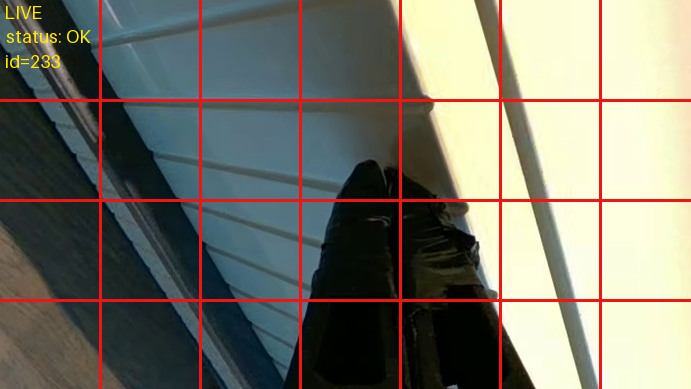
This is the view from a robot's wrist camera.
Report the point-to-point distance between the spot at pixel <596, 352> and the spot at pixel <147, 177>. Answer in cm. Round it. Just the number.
16
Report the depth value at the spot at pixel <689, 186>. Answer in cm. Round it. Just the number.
17
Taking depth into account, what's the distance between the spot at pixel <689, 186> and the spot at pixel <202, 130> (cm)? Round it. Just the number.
14
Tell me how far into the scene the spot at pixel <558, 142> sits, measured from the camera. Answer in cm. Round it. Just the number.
13
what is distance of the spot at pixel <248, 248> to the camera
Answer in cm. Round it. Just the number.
21
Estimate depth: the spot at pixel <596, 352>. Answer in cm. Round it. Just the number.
15
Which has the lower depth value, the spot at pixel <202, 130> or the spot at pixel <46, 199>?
spot at pixel <202, 130>
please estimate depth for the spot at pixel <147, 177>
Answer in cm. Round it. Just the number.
23
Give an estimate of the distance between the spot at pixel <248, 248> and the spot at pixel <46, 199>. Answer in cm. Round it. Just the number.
32
